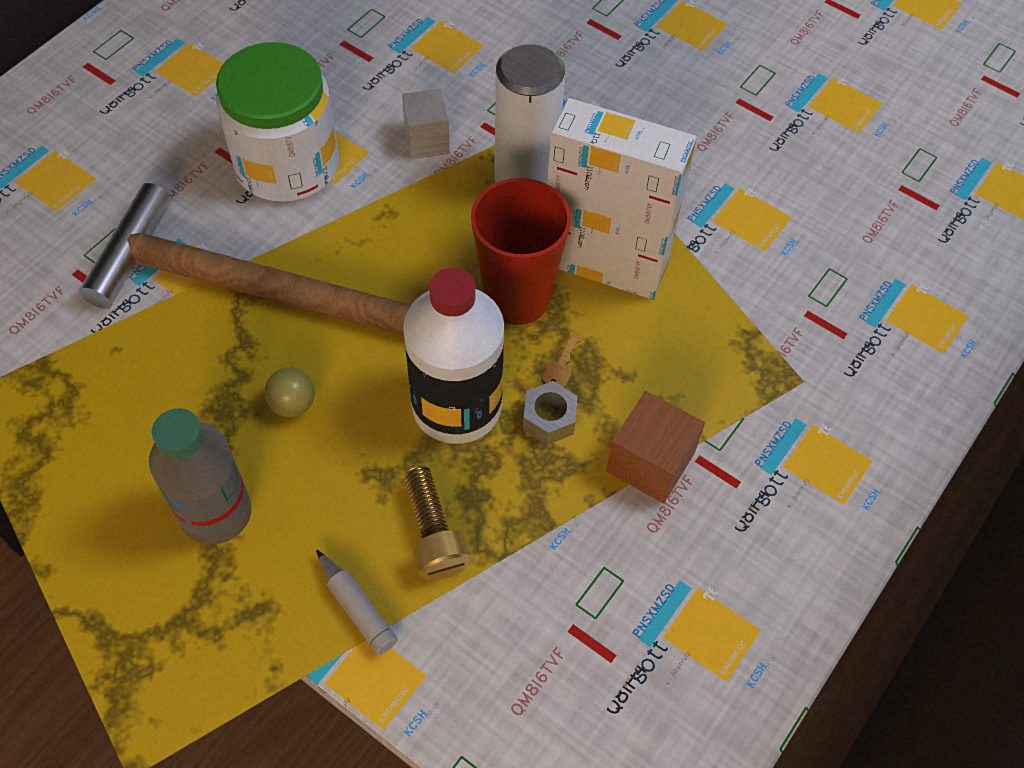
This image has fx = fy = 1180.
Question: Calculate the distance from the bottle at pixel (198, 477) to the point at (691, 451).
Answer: 345 millimeters.

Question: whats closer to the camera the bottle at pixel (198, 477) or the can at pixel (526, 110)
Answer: The bottle.

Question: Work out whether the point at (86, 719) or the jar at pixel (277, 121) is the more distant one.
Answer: The point at (86, 719).

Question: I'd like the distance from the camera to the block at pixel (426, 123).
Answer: 986 millimeters.

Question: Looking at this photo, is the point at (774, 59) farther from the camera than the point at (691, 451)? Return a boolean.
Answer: True

